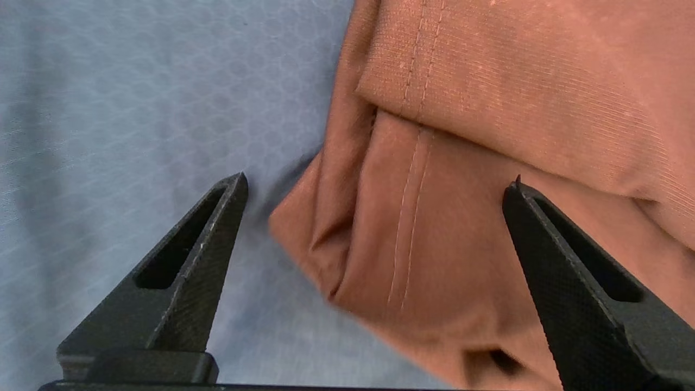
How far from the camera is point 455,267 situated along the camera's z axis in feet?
0.43

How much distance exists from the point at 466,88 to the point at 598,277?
6.6 centimetres

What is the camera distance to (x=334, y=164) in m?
0.13

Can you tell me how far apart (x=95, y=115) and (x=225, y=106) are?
1.68 inches

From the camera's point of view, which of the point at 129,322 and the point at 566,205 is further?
the point at 566,205

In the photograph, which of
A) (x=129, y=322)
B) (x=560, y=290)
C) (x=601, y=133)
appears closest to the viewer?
(x=129, y=322)

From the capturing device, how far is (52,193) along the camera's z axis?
0.12 metres

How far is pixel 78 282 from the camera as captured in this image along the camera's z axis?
0.12 meters

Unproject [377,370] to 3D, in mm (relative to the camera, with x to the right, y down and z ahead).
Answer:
(12, 73, 154)

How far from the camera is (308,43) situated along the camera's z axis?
0.14m

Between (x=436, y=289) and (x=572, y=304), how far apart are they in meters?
0.05

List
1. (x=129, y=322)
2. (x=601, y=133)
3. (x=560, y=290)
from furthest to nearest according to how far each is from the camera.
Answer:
(x=601, y=133)
(x=560, y=290)
(x=129, y=322)

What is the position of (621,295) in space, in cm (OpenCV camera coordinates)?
(6.3, 2.2, 8.1)

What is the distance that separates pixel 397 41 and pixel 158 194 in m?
0.10

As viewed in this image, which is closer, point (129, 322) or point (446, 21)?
point (129, 322)

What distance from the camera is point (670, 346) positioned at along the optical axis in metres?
0.07

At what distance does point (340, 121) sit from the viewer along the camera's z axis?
5.02 inches

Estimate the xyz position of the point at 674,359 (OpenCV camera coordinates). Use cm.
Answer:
(5.9, 2.8, 6.4)

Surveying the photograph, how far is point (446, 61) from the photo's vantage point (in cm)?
11.3

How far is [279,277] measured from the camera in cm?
14.5

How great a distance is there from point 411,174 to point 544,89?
5.1 centimetres

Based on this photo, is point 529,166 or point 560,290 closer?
point 560,290
